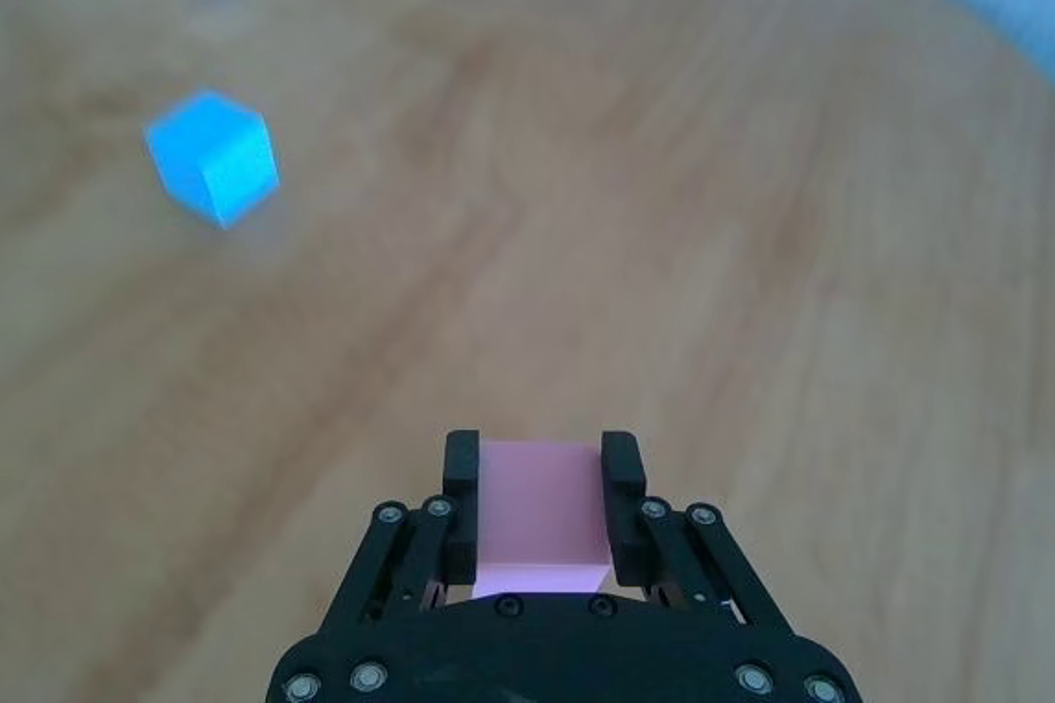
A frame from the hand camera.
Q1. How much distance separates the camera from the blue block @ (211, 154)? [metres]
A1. About 0.252 metres.

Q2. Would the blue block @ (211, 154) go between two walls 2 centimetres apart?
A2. no

